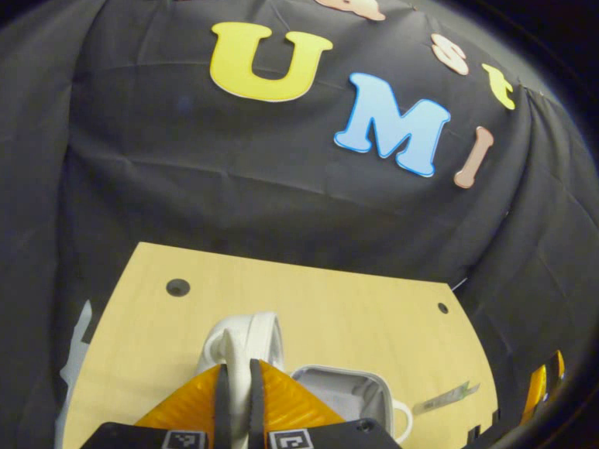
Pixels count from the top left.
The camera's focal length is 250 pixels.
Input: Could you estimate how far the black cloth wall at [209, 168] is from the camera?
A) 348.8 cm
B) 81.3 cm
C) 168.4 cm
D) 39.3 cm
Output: B
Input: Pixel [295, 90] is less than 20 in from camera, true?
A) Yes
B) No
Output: B
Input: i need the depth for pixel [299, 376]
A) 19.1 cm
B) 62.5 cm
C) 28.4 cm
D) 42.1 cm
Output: D
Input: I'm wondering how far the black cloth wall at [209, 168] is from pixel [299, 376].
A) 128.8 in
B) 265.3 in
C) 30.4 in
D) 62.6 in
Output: C
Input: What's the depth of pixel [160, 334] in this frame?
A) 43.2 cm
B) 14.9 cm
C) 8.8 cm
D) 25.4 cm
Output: A
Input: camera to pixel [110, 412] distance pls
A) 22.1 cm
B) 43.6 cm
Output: A
